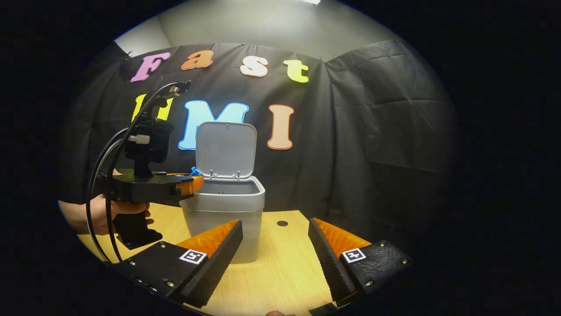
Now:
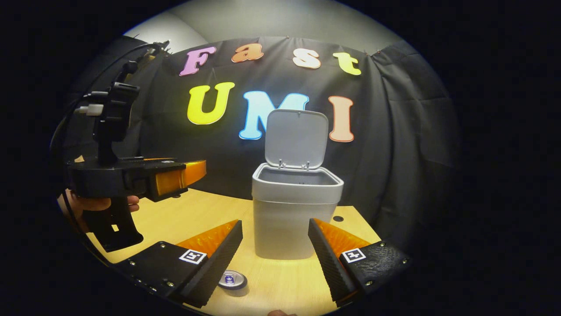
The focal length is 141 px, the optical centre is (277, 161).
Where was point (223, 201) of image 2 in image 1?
[170, 211]
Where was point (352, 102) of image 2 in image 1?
[293, 110]
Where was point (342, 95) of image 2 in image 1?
[284, 103]
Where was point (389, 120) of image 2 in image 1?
[332, 126]
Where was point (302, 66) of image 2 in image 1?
[248, 74]
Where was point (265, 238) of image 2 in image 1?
hidden
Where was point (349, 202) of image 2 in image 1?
[295, 206]
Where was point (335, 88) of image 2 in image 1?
[277, 96]
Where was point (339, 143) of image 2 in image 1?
[278, 150]
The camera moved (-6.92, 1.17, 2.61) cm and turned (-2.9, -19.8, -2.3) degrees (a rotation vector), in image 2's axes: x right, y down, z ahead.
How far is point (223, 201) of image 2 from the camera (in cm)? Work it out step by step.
In image 1: (170, 211)
Lens distortion: too large to triangulate
Depth by eye ≈ 62.3 cm
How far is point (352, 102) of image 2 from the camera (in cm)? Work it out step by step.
In image 1: (293, 110)
Lens distortion: too large to triangulate
Depth by eye ≈ 68.6 cm
